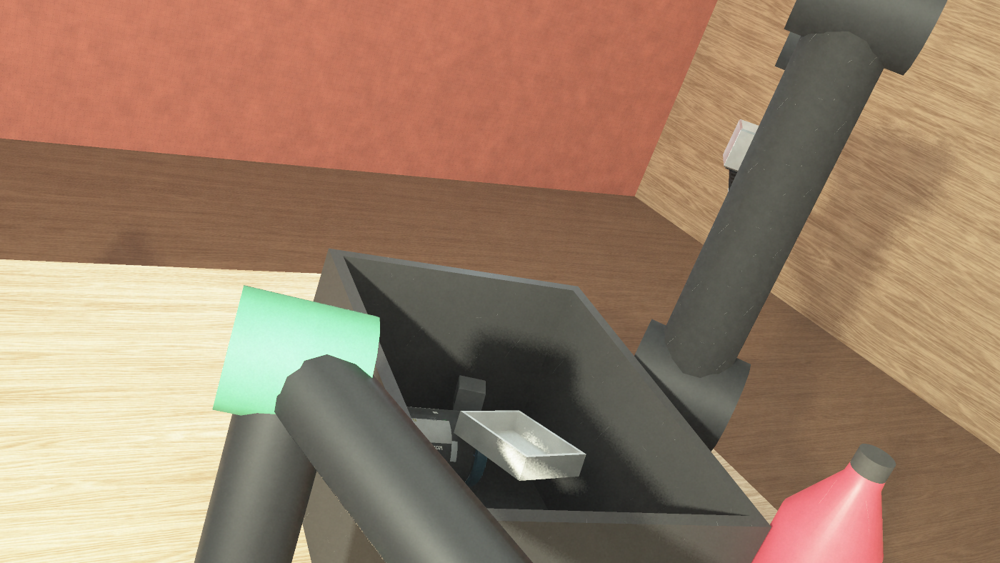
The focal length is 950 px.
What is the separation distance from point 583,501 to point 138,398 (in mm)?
487

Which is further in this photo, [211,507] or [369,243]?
[369,243]

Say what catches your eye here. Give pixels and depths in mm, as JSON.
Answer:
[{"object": "tray", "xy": [522, 439], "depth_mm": 1027}]

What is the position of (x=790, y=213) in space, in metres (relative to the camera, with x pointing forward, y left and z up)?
(0.926, -0.283, 0.066)

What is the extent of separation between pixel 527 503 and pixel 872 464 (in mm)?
433

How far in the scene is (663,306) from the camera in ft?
11.36

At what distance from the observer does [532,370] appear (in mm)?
1127

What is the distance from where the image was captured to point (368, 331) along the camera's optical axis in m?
0.51

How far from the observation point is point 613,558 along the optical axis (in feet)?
2.40

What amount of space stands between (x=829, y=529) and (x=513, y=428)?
1.271 feet

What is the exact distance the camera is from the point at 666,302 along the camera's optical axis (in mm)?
3502

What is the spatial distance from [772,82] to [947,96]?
2.500ft

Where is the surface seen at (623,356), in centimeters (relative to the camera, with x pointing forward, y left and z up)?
(98.1, -12.7, -7.7)

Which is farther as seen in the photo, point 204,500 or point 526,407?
point 526,407

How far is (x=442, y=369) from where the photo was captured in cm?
108.1

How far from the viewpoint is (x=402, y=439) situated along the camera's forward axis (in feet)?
1.51

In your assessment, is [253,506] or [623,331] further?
[623,331]

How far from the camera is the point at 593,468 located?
1003 mm
